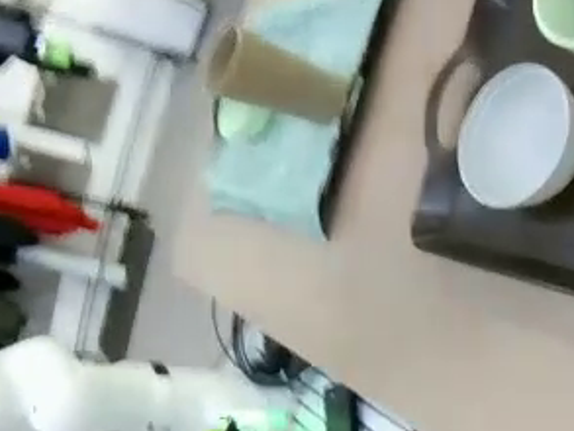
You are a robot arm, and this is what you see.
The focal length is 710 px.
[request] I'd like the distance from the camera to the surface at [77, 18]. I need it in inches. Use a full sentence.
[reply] Looking through the camera, the surface at [77, 18] is about 162.5 in away.
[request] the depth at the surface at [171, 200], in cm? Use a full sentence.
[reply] The camera sees the surface at [171, 200] at a depth of 399.2 cm.
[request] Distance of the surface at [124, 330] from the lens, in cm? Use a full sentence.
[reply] The distance between the lens and the surface at [124, 330] is 423.9 cm.
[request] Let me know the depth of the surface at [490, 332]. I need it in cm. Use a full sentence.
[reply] Along the camera's viewing axis, the surface at [490, 332] is 56.3 cm out.
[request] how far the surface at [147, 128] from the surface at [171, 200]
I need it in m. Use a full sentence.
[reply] A string stretched from the surface at [147, 128] to the surface at [171, 200] would measure 0.777 m.
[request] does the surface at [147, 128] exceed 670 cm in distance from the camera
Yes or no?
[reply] No
